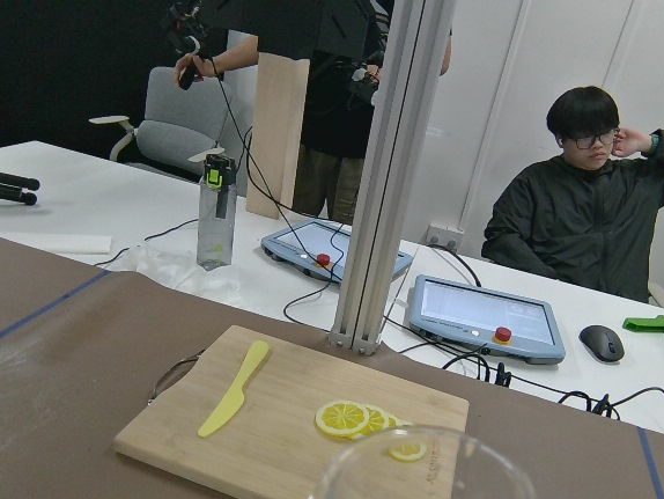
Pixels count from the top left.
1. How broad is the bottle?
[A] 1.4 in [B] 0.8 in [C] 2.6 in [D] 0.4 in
[C] 2.6 in
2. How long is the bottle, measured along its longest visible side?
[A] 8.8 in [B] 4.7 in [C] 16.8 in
[A] 8.8 in
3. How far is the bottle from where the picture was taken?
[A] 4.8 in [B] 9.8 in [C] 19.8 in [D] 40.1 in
[D] 40.1 in
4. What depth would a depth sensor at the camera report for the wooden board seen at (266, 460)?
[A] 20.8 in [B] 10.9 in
[A] 20.8 in
